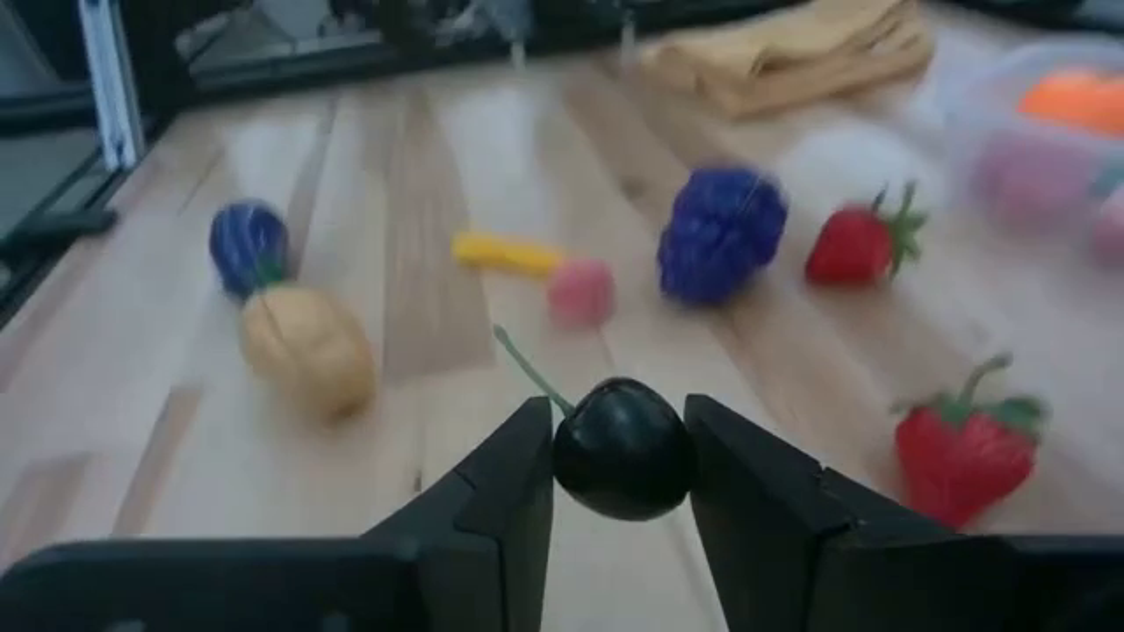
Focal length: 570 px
**With the gripper opened to 1cm, will the small dark round fruit fit between the fingers?**
Nope

**Estimate the camera's range to the strawberry at x=966, y=441. Give it in centimetres. No need to be exact. Reply in plain English.**
Its depth is about 15cm.

**Report the point-to-point distance between the strawberry at x=966, y=441 and the small dark round fruit at x=622, y=439. Give it in centimetres. No need to be exact. Reply in plain English.**
approx 12cm

